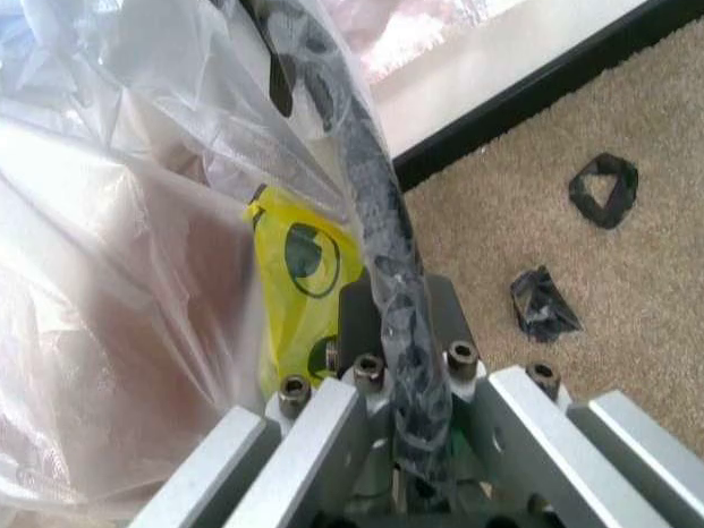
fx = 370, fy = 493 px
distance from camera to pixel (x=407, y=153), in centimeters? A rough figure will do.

47

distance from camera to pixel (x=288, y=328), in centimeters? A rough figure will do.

13

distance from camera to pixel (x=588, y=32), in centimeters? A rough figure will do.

40

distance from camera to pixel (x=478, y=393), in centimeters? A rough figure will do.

9

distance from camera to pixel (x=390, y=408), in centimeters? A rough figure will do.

9

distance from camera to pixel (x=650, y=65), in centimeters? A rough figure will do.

42

